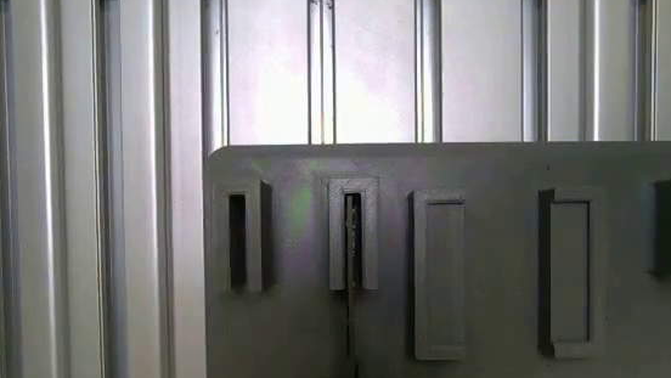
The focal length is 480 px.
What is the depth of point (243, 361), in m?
0.172
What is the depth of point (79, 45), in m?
0.177
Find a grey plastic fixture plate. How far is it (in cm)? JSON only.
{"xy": [590, 356], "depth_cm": 17.1}
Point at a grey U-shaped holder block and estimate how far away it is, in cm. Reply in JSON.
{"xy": [574, 224], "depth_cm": 16.4}
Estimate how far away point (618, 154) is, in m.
0.171
